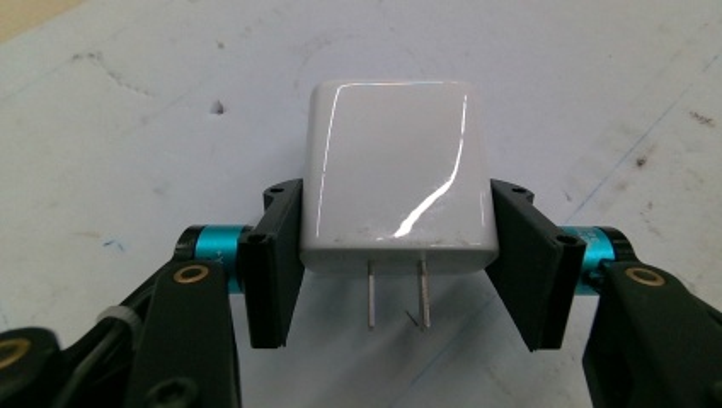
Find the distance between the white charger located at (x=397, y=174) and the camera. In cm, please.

8.2

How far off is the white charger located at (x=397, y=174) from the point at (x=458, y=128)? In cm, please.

1.9

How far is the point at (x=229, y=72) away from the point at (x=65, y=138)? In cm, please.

6.4

